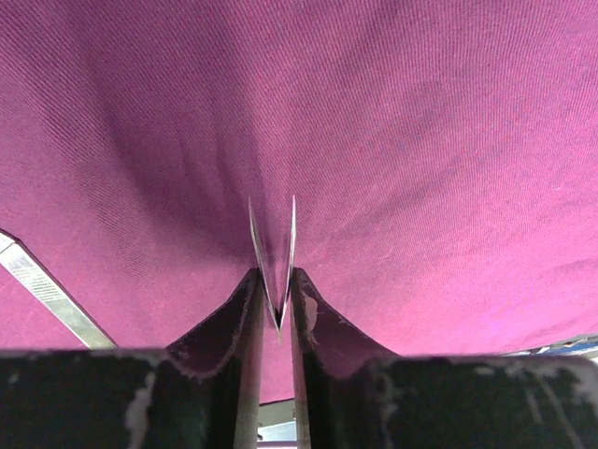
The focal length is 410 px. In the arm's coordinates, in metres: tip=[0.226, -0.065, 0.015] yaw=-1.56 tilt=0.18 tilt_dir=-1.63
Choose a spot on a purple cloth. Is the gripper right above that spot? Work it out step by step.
Purple cloth: at (454, 122)
Going straight down, the gripper lands at: (272, 259)
Offset right in the picture ≈ 0.054 m
Offset up in the picture ≈ 0.056 m
Picture right, in the arm's axes = (cos(yaw), sin(yaw)) = (cos(-1.56), sin(-1.56)) = (0.011, -1.000)
Picture up, in the arm's axes = (-sin(yaw), cos(yaw)) = (1.000, 0.011)
Move = offset right × picture right + offset up × picture up = 0.054 × (0.011, -1.000) + 0.056 × (1.000, 0.011) = (0.057, -0.053) m
New position = tip + move = (0.226, -0.065) + (0.057, -0.053) = (0.283, -0.118) m
Distance to move = √(0.057² + (-0.053)²) = 0.078 m
Lined up (within 0.02 m)? 0.078 ≥ 0.02, so no
